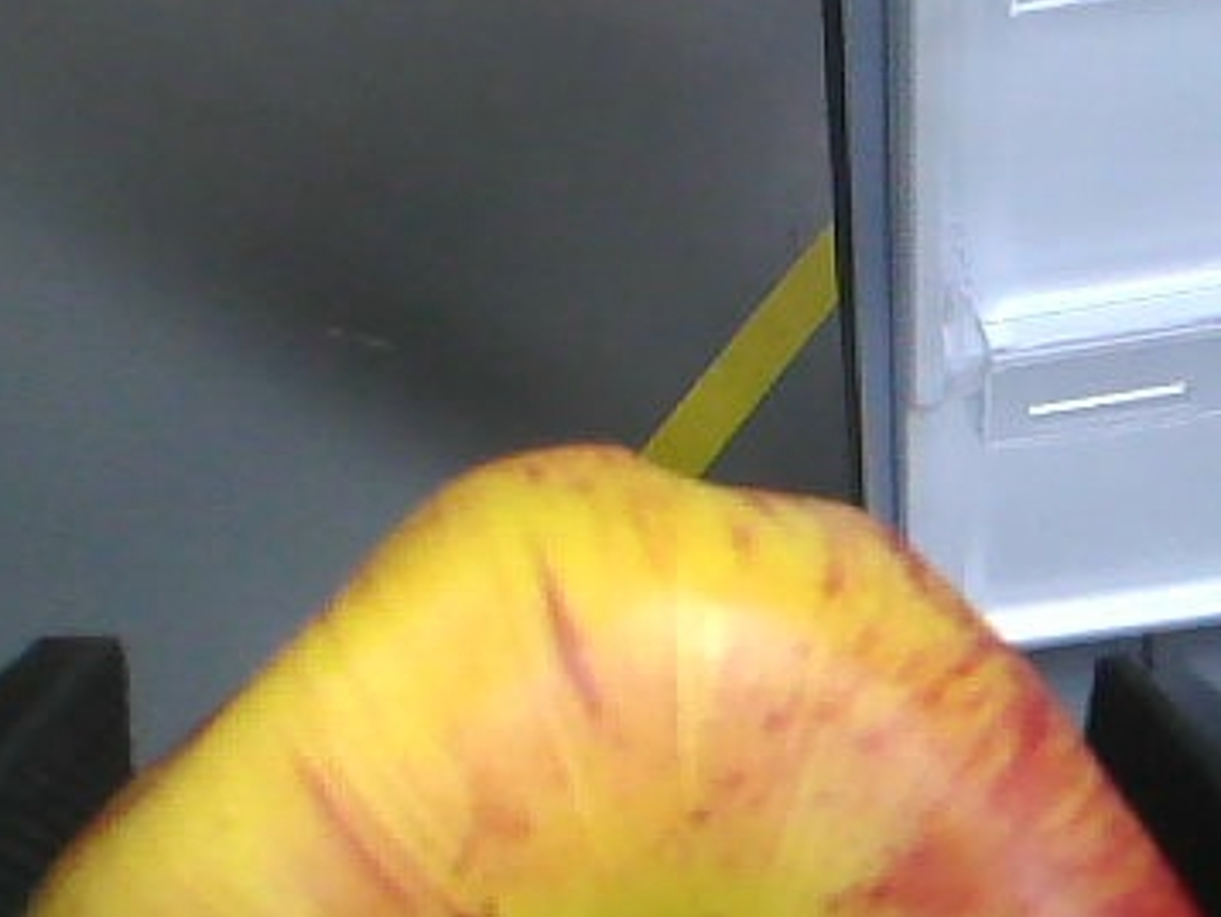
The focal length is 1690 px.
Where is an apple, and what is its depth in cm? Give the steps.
Location: (648, 863)
Edge pixels: (87, 834), (1144, 834)
Size in the image = 1144 - 87 = 1057 px
True size ~ 5.7 cm
Distance = focal length * true size / size in the image = 1690 * 5.7 / 1057 = 9.1 cm
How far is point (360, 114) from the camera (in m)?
1.644
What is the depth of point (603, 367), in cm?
140.2
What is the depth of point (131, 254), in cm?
156.6
